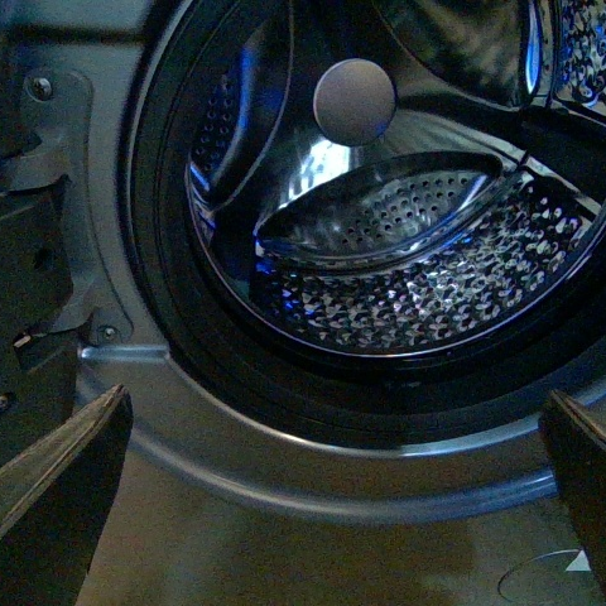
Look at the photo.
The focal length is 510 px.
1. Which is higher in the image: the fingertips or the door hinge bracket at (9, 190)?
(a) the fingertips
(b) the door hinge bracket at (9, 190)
(b) the door hinge bracket at (9, 190)
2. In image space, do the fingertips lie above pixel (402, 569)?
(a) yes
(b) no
(a) yes
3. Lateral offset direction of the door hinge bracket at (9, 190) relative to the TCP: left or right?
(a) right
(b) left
(b) left
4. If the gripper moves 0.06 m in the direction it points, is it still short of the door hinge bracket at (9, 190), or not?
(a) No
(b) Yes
(b) Yes
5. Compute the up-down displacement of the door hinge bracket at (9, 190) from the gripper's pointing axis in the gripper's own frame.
Up by 0.002 m.
